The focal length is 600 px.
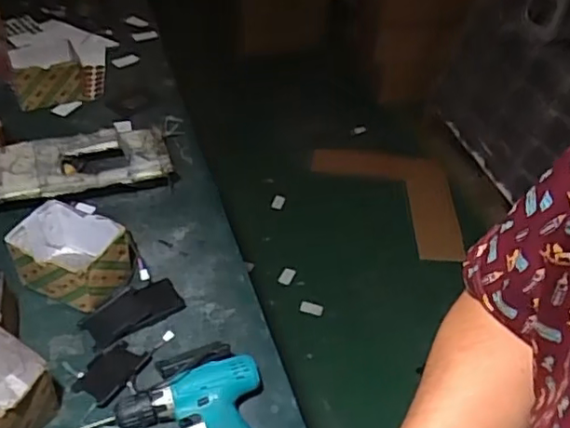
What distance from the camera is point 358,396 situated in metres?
1.663

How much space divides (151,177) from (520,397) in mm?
789

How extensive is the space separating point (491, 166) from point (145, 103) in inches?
54.91

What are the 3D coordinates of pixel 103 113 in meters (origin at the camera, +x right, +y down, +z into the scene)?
(-0.384, -0.212, 1.267)

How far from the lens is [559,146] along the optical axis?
211.9 cm

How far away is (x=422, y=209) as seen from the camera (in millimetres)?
2434

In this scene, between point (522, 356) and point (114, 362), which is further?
point (114, 362)

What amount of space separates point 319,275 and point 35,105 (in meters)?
1.073

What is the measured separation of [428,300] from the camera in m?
1.993

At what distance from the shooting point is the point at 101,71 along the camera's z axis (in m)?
1.353

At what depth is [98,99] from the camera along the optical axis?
1298 millimetres

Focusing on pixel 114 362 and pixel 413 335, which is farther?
pixel 413 335

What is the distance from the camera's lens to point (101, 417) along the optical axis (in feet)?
2.505

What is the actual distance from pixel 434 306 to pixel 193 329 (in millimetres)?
1269

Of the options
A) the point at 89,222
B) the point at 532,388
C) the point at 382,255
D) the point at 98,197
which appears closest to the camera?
the point at 532,388

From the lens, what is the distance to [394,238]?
223.7 centimetres

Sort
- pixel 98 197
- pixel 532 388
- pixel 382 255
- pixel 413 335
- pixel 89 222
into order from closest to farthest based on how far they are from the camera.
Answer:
pixel 532 388 < pixel 89 222 < pixel 98 197 < pixel 413 335 < pixel 382 255

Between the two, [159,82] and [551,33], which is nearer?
[159,82]

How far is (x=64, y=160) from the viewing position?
1.096m

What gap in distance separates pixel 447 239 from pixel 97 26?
4.709 ft

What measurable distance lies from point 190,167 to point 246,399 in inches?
20.67

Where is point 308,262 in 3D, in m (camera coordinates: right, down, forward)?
(0.080, 0.165, 2.022)

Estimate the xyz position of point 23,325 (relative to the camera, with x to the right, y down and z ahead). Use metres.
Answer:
(-0.401, 0.171, 0.917)
